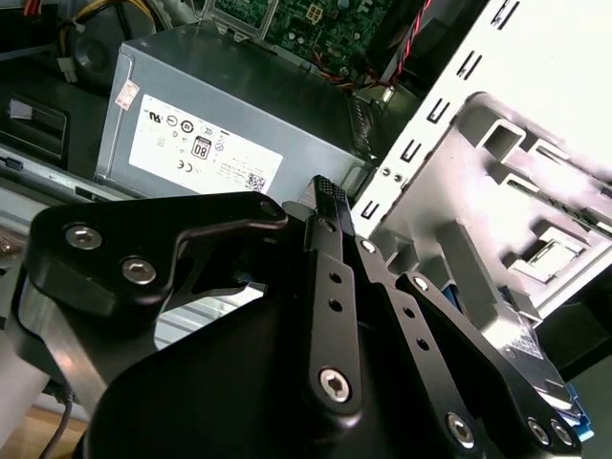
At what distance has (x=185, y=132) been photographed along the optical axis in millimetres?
200

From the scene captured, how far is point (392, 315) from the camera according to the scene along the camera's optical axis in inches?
3.58

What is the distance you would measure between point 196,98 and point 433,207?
0.907ft

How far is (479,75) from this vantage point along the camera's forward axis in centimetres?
16.3

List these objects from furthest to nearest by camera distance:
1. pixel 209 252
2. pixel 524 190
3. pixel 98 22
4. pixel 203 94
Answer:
pixel 524 190, pixel 98 22, pixel 203 94, pixel 209 252

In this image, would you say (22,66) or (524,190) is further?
(524,190)

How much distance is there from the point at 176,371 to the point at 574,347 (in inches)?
82.42

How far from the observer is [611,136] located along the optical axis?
0.35 meters

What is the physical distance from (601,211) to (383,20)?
1.019 feet

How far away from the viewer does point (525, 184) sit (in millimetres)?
350

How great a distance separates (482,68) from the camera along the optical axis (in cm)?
16.2

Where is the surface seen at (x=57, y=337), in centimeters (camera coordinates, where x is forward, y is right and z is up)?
(6.9, -4.5, -2.0)

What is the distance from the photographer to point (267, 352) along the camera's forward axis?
7.4cm

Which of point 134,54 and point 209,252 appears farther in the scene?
point 134,54

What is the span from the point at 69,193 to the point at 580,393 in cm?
219.9

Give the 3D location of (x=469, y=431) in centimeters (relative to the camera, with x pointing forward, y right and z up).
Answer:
(6.5, 2.9, -3.6)

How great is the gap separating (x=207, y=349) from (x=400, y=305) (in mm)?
50

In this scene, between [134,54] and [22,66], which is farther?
[22,66]

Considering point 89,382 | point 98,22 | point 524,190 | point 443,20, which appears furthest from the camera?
point 524,190

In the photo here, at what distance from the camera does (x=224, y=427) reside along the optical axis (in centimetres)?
5.7

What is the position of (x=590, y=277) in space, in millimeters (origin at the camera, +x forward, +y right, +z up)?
(432, 330, -58)

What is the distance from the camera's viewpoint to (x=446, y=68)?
0.533 ft

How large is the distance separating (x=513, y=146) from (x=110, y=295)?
0.33m
